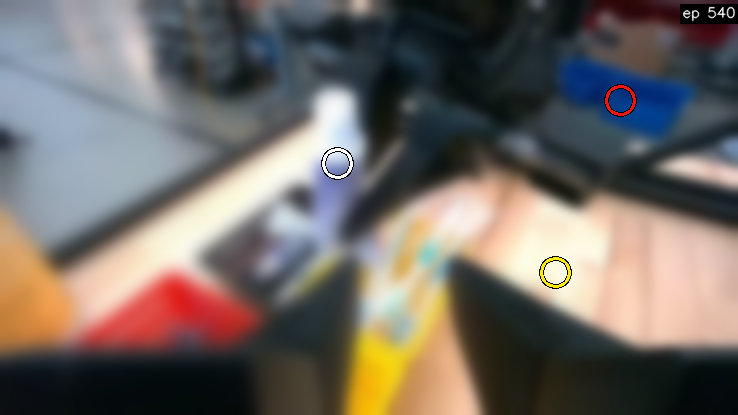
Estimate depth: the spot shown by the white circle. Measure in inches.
6.1 inches

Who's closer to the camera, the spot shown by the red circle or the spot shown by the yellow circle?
the spot shown by the yellow circle

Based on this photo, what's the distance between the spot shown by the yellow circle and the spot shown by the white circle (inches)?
14.0 inches

